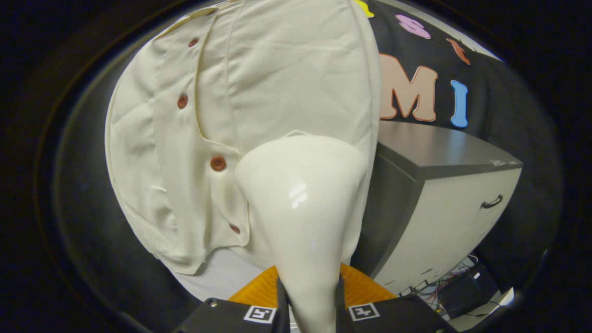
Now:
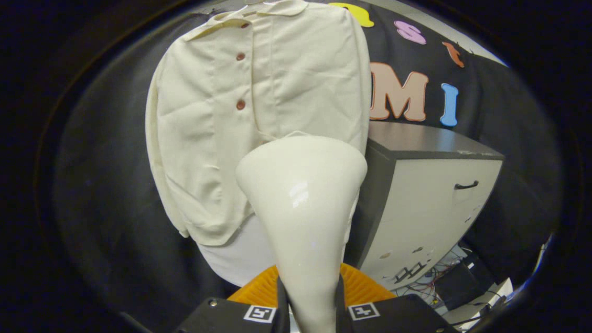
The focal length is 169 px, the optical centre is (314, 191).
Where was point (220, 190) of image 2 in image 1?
[173, 218]
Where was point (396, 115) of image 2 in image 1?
[404, 113]
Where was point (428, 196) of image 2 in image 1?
[450, 222]
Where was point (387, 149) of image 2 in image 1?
[413, 164]
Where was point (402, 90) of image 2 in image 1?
[410, 86]
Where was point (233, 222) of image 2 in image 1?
[196, 255]
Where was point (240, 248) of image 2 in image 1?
[212, 279]
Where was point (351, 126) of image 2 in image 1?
[353, 122]
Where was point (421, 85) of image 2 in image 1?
[431, 81]
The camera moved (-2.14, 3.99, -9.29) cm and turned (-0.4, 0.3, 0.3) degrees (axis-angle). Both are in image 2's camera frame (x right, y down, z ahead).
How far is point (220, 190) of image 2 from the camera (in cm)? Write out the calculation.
Same point in image 1: (173, 218)
Lens distortion: too large to triangulate
Depth by eye ≈ 24.3 cm
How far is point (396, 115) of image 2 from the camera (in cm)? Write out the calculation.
Same point in image 1: (404, 113)
Lens distortion: too large to triangulate
Depth by eye ≈ 60.2 cm
